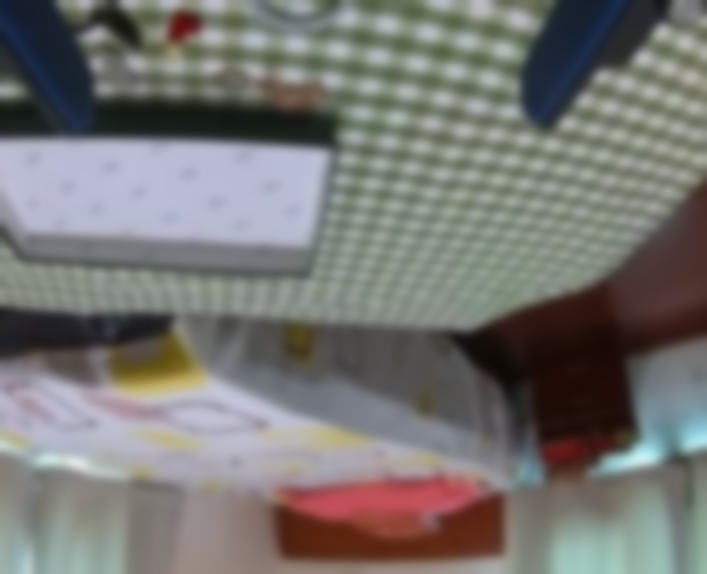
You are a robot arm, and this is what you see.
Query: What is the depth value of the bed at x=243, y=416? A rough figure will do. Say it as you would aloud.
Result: one hundred centimetres
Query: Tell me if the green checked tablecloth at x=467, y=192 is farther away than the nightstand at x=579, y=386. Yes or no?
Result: no
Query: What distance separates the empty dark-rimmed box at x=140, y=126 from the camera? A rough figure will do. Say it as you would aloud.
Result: thirty-six centimetres
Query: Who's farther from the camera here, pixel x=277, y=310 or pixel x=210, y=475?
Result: pixel x=210, y=475
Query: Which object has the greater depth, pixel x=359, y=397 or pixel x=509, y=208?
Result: pixel x=359, y=397
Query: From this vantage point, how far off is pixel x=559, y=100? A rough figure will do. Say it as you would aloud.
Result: ten centimetres
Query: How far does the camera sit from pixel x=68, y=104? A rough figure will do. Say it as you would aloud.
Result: nine centimetres
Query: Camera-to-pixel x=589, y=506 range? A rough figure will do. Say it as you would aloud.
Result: two hundred fifteen centimetres
